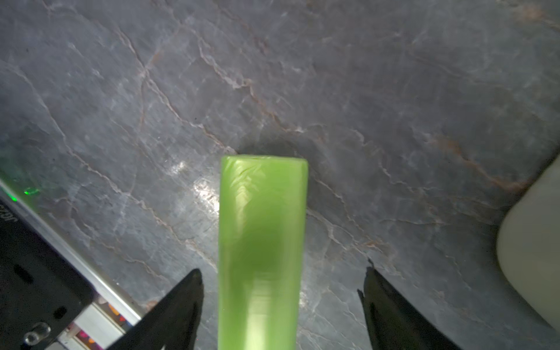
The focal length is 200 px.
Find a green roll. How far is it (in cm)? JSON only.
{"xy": [263, 186], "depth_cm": 10.3}
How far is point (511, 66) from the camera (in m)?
0.134
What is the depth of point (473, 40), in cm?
13.2
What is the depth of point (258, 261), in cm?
10.4
